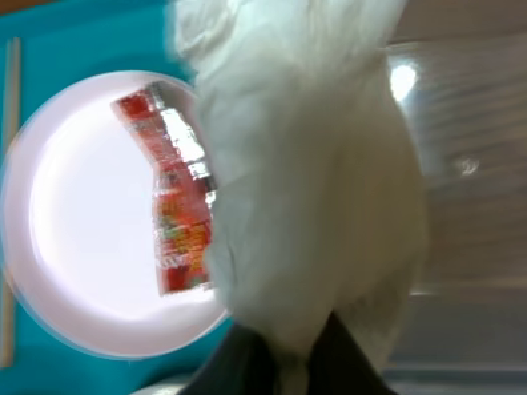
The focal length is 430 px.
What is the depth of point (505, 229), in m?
0.264
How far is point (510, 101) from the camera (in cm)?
26.6
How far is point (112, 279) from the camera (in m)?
0.298
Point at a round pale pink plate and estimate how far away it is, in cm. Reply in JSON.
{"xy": [75, 221], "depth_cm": 30.4}
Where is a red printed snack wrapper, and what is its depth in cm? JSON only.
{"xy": [155, 124], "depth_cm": 27.7}
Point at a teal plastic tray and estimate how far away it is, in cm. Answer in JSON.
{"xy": [93, 33], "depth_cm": 31.4}
